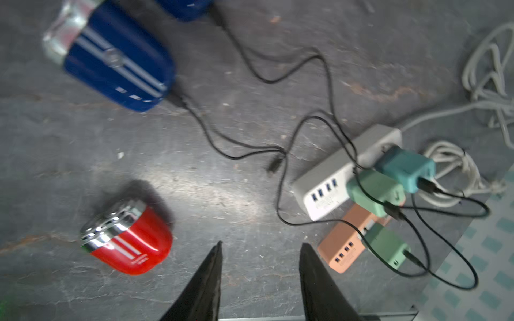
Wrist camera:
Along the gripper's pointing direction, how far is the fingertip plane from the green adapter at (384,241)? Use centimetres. approximately 11.9cm
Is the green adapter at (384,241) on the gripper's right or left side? right
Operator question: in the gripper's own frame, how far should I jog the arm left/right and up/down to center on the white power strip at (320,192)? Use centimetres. right: 7.5cm, then down: 5.0cm
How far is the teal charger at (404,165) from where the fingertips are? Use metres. approximately 0.213m
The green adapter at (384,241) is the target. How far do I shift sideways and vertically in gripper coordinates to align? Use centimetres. right: 18.3cm, then down: 13.6cm
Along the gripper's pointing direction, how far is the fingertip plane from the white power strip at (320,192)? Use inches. approximately 4.6in
